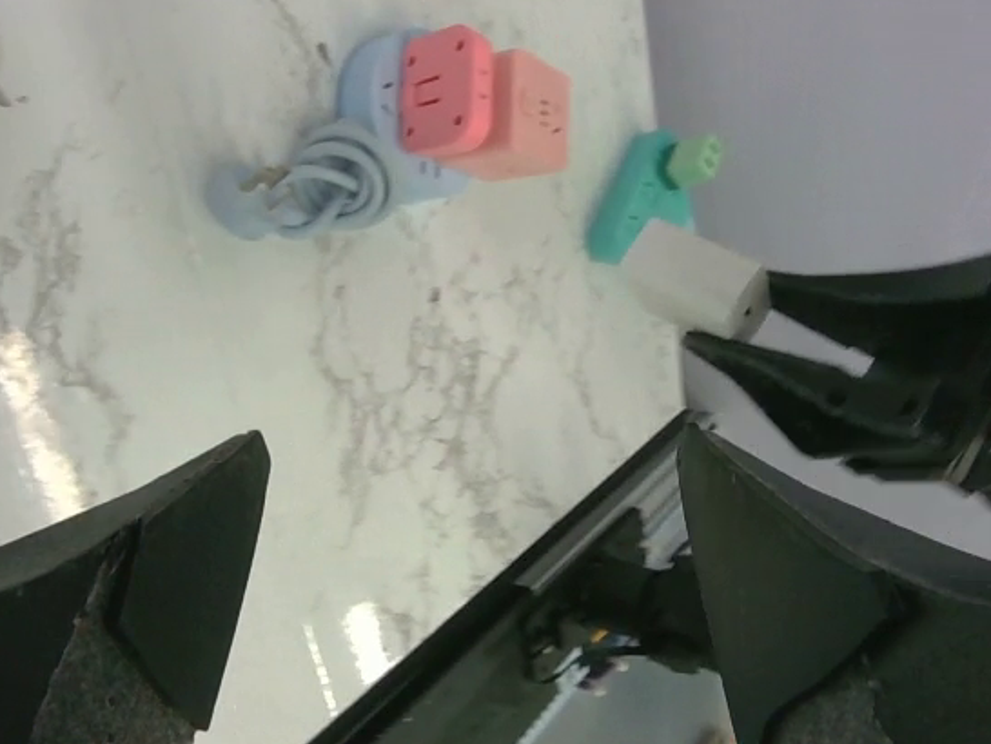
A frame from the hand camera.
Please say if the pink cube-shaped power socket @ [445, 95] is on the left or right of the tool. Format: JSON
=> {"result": "left"}
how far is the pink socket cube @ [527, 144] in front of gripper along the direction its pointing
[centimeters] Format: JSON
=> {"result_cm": 27.3}
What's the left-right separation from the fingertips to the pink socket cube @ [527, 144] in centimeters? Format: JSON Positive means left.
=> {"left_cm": -3.0}
